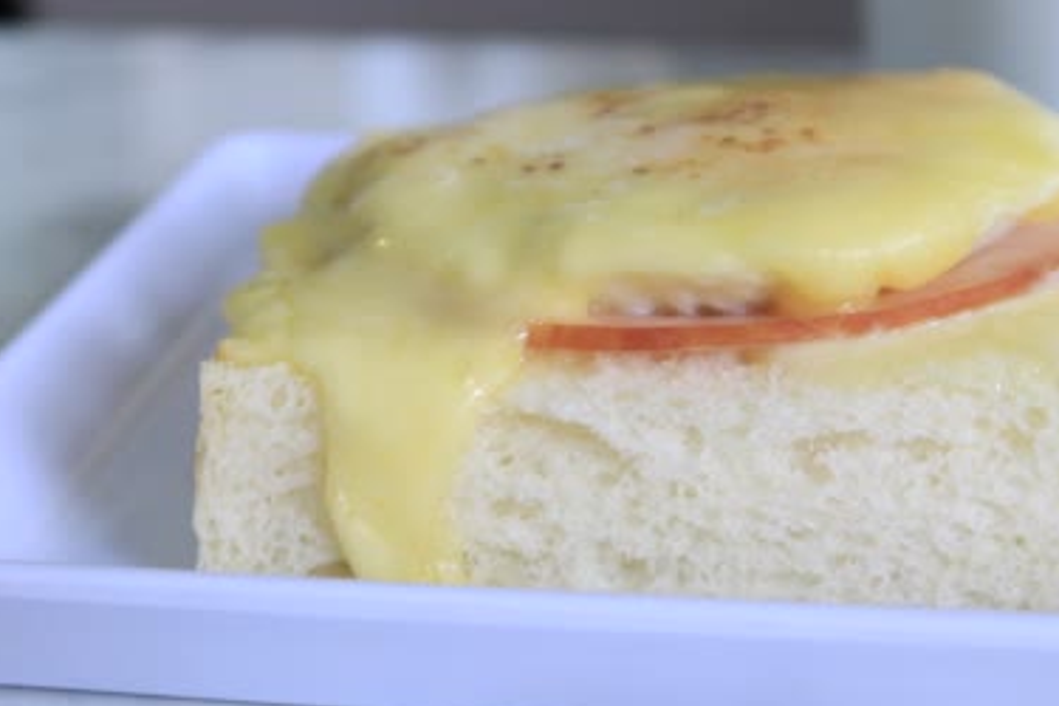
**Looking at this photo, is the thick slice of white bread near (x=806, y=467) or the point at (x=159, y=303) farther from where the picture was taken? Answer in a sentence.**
It would be the point at (x=159, y=303).

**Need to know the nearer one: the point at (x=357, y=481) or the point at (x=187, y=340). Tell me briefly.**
Should be the point at (x=357, y=481).

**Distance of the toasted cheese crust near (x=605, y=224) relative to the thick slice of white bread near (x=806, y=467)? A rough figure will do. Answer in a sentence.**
The distance is about 0.03 meters.

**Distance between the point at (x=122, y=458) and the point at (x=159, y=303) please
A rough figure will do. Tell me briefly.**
Close to 0.03 meters.

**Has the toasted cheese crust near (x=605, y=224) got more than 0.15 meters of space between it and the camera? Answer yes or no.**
Yes

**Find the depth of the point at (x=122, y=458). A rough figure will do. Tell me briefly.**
0.29 meters from the camera.

